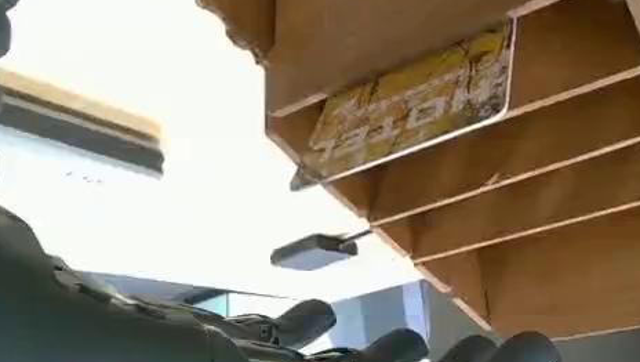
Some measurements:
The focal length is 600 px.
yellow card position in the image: (413, 108)
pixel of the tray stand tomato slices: not in frame
